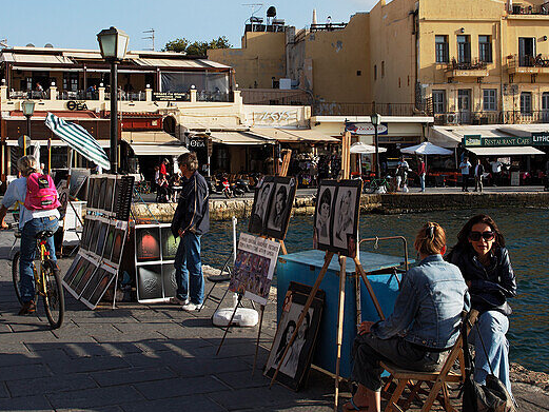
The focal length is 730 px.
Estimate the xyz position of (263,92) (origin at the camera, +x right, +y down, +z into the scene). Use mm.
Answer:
(-667, -6979, 44460)

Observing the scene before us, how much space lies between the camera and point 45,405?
15.6ft

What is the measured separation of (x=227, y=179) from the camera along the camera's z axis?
1163 inches

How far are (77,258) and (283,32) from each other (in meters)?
42.8

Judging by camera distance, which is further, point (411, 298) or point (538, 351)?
point (538, 351)

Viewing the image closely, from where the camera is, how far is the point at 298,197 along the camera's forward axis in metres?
26.8

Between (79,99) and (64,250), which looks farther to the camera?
(79,99)

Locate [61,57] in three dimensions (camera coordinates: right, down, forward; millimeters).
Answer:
(-11025, -7670, 36589)

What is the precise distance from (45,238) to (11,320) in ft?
2.86

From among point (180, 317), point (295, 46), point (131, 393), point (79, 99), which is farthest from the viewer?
point (295, 46)

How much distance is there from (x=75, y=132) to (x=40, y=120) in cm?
2531

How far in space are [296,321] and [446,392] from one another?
1.14 metres

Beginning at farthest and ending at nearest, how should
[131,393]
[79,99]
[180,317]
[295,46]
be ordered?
[295,46]
[79,99]
[180,317]
[131,393]

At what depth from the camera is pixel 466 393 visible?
417 centimetres

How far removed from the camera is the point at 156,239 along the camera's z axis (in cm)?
793

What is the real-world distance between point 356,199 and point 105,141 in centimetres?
3062

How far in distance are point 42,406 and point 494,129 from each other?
3658 centimetres

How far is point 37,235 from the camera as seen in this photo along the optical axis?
7.17 m

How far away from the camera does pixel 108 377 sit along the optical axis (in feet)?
17.6

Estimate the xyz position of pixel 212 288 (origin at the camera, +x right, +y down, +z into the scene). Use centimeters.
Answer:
(-75, 97, 882)

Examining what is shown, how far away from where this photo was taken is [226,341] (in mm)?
6409

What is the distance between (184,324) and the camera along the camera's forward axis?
277 inches

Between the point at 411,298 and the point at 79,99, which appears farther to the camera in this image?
the point at 79,99
